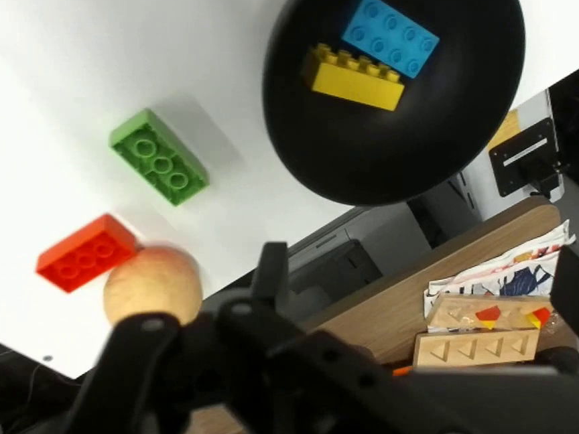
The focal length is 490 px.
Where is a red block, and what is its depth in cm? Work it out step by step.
Pixel: (87, 253)
Opposite edges: (47, 279), (128, 229)
Apparent span = √((128 - 47)² + (279 - 229)²) = 95 px
Real span ≈ 7.0 cm
Depth = focal length · real span / apparent span = 490 · 7.0 / 95 = 36.1 cm
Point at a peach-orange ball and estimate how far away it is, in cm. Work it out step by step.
Pixel: (154, 282)
Opposite edges: (104, 285), (201, 283)
Apparent span = √((201 - 104)² + (285 - 283)²) = 97 px
Real span ≈ 7.1 cm
Depth = focal length · real span / apparent span = 490 · 7.1 / 97 = 35.9 cm
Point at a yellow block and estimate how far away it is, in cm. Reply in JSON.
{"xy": [358, 84], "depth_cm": 33.0}
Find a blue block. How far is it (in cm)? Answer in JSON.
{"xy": [391, 35], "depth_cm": 32.6}
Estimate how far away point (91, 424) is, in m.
0.079
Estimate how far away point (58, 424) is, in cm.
167.8
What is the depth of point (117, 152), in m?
0.319
